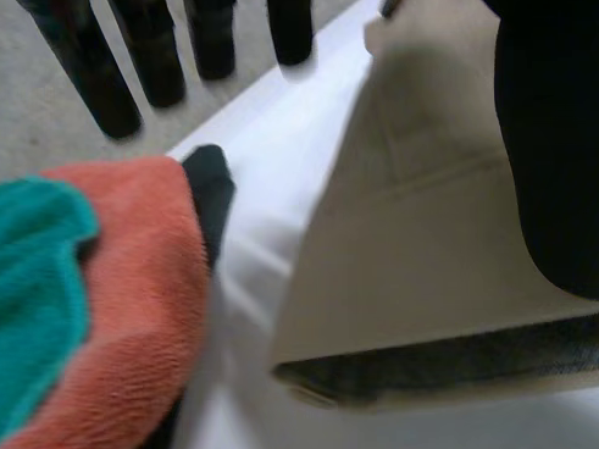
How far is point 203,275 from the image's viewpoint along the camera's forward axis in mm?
204

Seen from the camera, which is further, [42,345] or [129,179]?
[129,179]

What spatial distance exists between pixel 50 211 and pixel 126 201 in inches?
1.59

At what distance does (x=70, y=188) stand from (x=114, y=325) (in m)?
0.131

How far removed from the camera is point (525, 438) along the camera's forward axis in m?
0.103

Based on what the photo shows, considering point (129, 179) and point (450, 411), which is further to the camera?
point (129, 179)

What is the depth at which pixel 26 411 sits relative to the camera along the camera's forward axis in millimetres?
146

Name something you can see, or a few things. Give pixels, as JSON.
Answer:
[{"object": "beige cloth", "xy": [433, 238]}]

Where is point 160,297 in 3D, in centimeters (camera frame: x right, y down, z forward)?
(-5.5, 2.9, 19.0)

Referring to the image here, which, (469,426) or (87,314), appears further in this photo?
(87,314)

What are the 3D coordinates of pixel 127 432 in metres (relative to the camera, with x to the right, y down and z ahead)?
(-0.050, 0.061, 0.139)

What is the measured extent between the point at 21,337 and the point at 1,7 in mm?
440

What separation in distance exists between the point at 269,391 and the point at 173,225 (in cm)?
10.7

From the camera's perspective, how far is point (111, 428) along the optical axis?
0.136 m

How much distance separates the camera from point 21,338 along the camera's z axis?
0.195 m

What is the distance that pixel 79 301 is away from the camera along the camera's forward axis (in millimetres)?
196

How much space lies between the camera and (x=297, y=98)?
1.395ft

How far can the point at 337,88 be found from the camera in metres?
0.377
